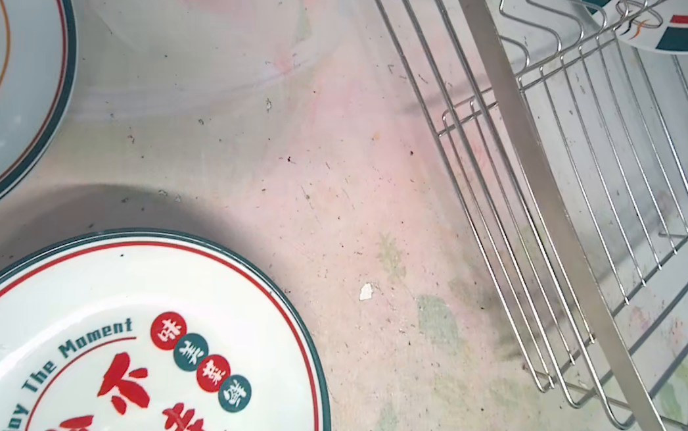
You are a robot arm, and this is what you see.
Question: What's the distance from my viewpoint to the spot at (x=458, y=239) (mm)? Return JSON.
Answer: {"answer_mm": 359}

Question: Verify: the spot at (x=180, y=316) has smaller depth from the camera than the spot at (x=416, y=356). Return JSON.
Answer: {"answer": true}

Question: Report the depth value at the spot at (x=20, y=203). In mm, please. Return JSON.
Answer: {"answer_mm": 213}

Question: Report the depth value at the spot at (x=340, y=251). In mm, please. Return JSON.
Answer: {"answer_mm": 304}

